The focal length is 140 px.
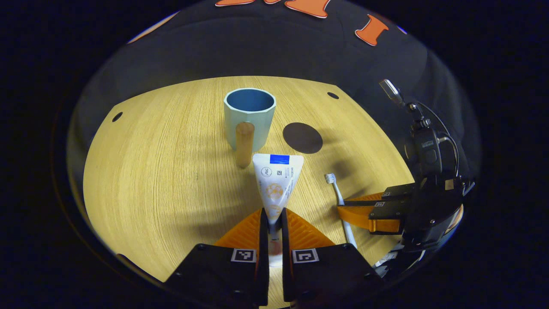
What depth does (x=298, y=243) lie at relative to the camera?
83mm

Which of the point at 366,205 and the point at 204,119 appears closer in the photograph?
the point at 366,205

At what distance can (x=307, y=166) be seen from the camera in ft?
0.888

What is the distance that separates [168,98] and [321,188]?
1.781 feet

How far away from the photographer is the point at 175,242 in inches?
5.27

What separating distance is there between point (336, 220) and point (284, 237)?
17.0 centimetres

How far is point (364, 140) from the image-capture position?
381 mm

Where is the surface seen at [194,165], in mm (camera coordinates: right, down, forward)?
(-146, 18, 222)

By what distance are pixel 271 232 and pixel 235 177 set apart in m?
0.133

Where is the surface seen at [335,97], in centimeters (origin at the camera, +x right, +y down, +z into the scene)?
(27.7, -30.6, 52.0)

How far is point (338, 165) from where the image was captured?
29.0cm

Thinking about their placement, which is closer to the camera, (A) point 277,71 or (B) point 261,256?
(B) point 261,256

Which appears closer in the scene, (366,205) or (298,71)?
(366,205)

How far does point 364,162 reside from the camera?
1.051ft

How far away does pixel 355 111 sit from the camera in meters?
0.488

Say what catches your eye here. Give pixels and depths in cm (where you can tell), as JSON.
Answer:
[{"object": "coaster", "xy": [303, 137], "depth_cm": 31.4}, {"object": "black booth wall", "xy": [257, 47]}, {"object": "white toothpaste tube", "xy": [275, 184], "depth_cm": 13.8}, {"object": "pale blue cup", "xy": [249, 113], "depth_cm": 17.3}, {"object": "wooden handle", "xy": [244, 143]}, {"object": "wooden desktop", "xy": [163, 171], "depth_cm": 19.9}]

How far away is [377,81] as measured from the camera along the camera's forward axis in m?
0.559
